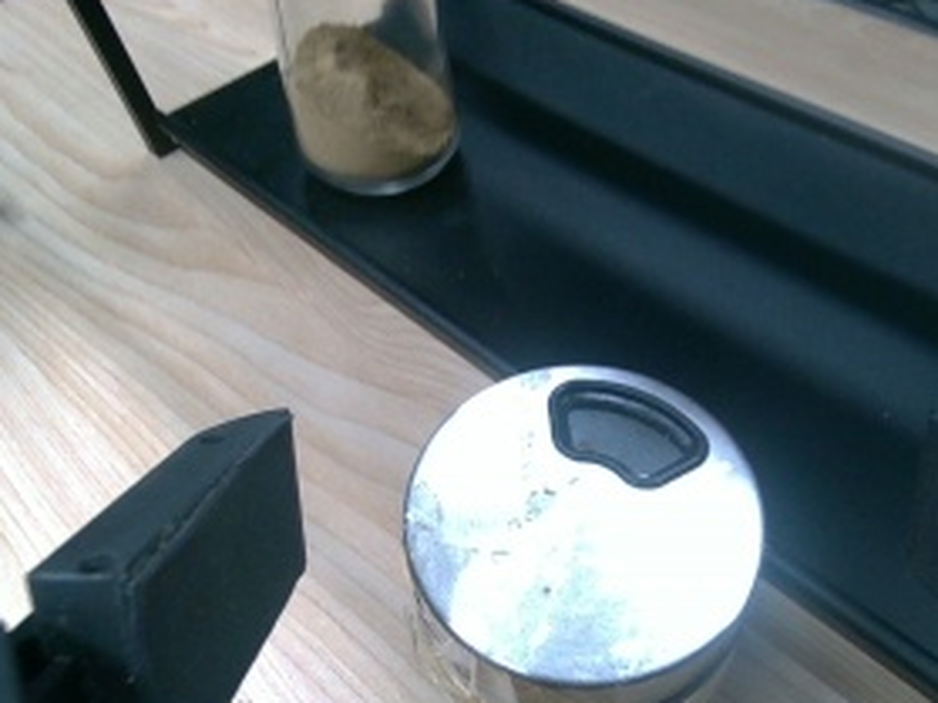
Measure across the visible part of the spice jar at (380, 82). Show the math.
Physical size: about 5.8 cm
Edges: (288, 98), (444, 72)
Size in the image = sqrt((444 - 288)^2 + (98 - 72)^2) = 158 px
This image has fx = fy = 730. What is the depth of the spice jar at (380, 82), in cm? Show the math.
Depth = focal length * physical size / size in the image = 730 * 5.8 / 158 = 26.8 cm
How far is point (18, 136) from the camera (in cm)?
34.8
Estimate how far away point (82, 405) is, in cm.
24.9
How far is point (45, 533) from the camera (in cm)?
21.9
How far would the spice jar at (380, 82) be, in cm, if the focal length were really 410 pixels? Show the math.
Depth = focal length * physical size / size in the image = 410 * 5.8 / 158 = 15.1 cm
